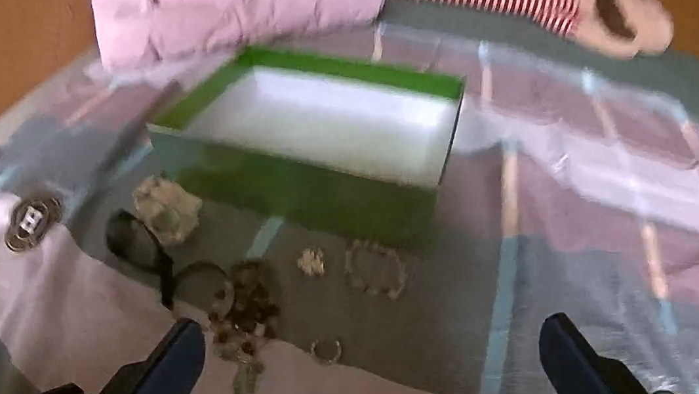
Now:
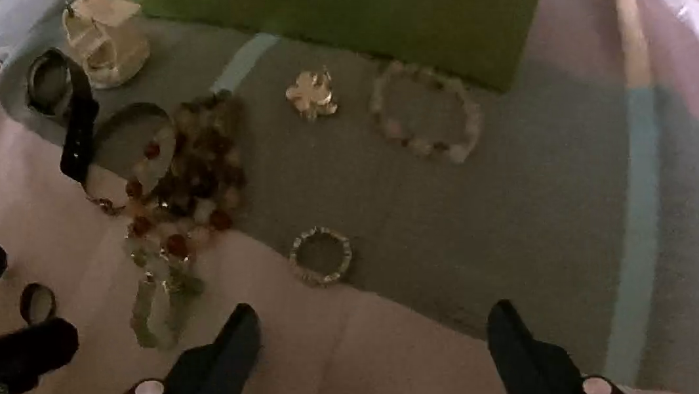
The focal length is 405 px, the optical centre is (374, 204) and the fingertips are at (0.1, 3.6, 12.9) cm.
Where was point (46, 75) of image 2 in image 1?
[115, 225]
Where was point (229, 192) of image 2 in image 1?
[271, 319]
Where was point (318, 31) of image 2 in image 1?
[308, 219]
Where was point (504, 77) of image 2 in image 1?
[420, 245]
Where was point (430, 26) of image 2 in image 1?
[375, 222]
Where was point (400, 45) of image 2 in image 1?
[357, 228]
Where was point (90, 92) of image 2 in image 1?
[162, 248]
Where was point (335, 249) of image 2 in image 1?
[333, 347]
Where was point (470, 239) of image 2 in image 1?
[401, 339]
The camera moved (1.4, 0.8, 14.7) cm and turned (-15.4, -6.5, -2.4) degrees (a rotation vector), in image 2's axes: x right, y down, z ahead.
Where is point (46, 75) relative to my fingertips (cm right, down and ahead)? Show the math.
In image 1: (115, 225)
Lens distortion: too large to triangulate
Depth by eye ≈ 18.0 cm
Right of the camera ≈ -20.4 cm
Down from the camera ≈ -8.0 cm
Offset = (right, down, depth) − fingertips = (-20.4, -8.0, 18.0) − (0.1, 3.6, 12.9) = (-20.5, -11.6, 5.1) cm
Between the fingers? no
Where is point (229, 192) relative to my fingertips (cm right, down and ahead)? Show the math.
In image 1: (271, 319)
Lens distortion: small
With the camera's turn undone = (271, 319) rotated by (15.4, 6.5, 2.4) degrees = (320, 203)
Disparity in x = 320 − 229 = 91 px
Pixels from centre = 320 − 374 = -54 px
Depth = (focal length × move right − pixels from centre × move ahead) / disparity = (405 × 1.4 − (-54) × 14.7) / 91 = (567 − (-793.8)) / 91 = 1360.8 / 91 = 15.0 cm
Right of the camera ≈ -5.6 cm
Down from the camera ≈ -0.5 cm
Offset = (right, down, depth) − fingertips = (-5.6, -0.5, 15.0) − (0.1, 3.6, 12.9) = (-5.7, -4.1, 2.1) cm
Between the fingers? no
